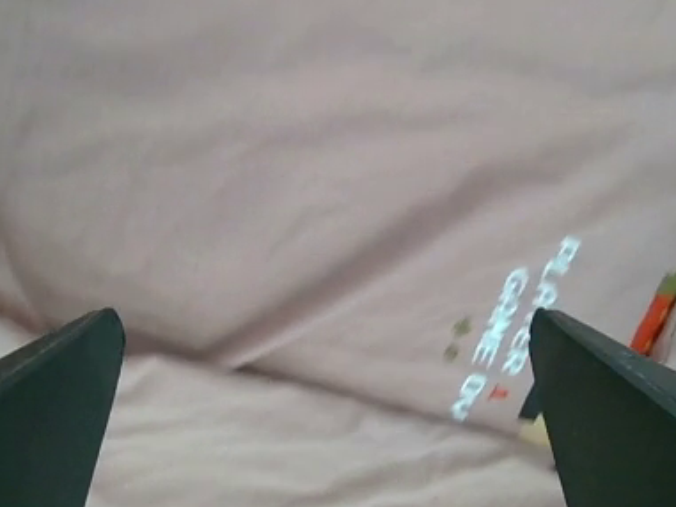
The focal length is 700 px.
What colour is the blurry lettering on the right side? White or very pale blue
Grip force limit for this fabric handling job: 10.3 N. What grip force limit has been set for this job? The grip force limit is 10.3 N.
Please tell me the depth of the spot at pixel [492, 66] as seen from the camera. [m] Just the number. 0.324
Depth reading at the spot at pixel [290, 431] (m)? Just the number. 0.341
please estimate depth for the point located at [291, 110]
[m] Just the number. 0.296
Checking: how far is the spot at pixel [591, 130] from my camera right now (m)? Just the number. 0.354
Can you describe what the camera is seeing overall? A piece of wrinkled, pale pinkish fabric fills most of the view, with a fold running across it. Some light lettering and small coloured marks show on the right side, and two dark gripper fingers reach in from the lower left and lower right.
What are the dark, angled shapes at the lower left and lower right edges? Gripper fingers
